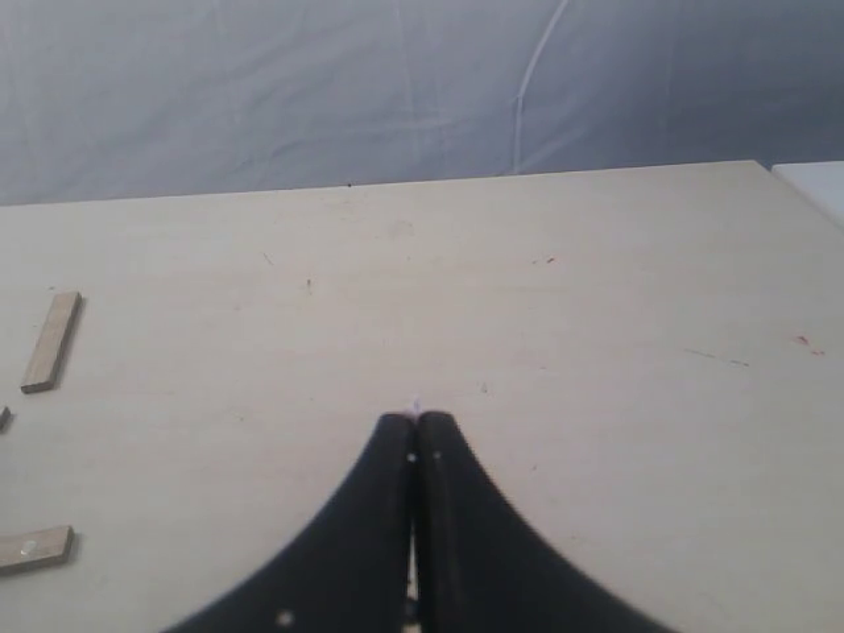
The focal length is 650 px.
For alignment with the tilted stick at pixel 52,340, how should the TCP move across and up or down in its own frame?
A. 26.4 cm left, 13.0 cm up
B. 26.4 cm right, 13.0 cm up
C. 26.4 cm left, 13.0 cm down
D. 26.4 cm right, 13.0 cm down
C
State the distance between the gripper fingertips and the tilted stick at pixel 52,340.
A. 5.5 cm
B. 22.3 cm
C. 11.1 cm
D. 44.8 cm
D
